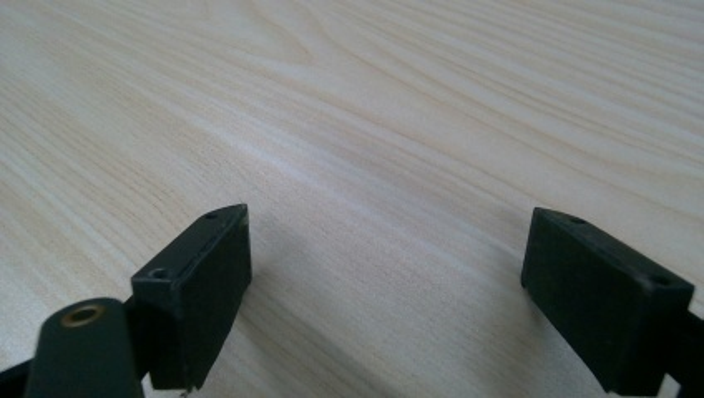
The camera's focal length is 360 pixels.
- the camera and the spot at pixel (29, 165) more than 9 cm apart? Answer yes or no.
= Yes
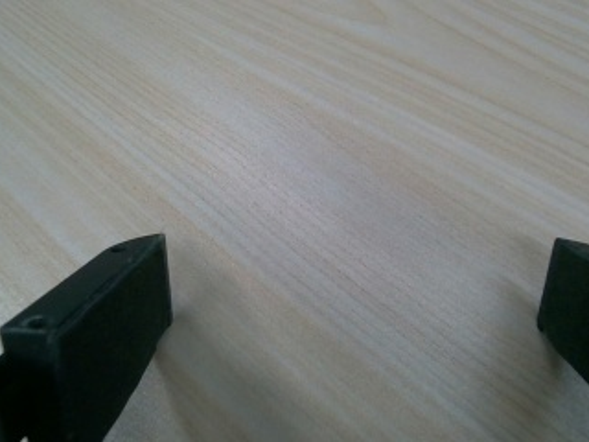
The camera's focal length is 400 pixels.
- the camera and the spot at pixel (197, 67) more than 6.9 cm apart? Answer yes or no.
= Yes
